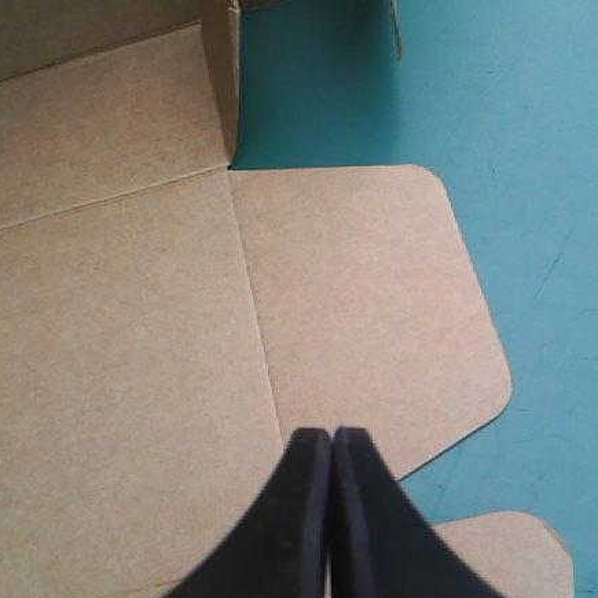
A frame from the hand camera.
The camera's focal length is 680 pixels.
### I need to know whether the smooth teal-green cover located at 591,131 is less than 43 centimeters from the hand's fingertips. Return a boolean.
true

